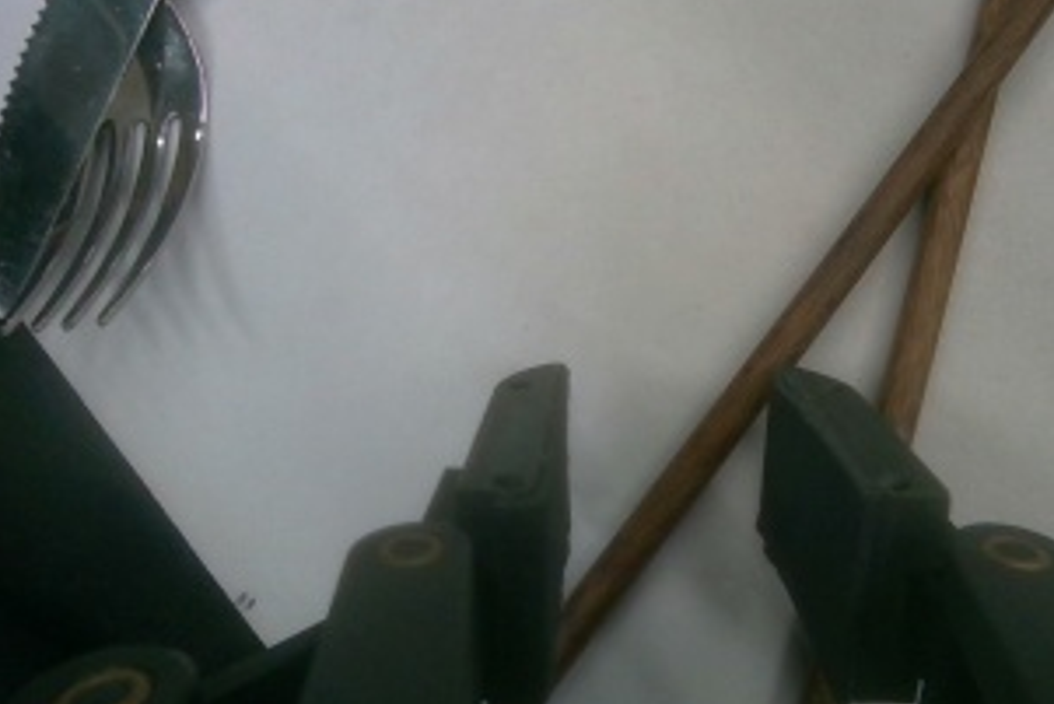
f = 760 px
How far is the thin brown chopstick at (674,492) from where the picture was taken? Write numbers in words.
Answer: Eleven centimetres.
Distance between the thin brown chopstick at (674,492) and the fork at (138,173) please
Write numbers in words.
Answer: Ten centimetres.
